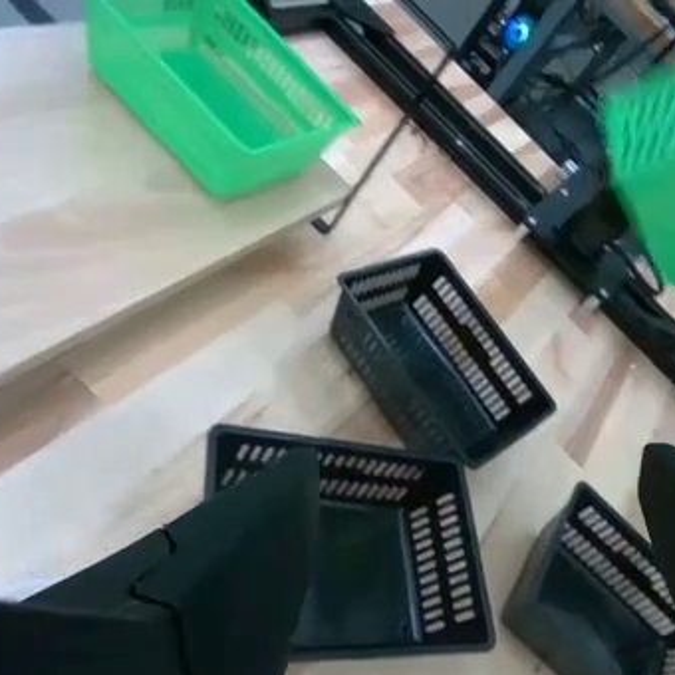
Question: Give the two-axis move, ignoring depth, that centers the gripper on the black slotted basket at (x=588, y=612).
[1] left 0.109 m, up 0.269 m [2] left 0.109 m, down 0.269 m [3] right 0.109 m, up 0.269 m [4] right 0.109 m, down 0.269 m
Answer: [4] right 0.109 m, down 0.269 m

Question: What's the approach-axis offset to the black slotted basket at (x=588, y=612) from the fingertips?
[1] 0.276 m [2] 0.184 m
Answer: [1] 0.276 m

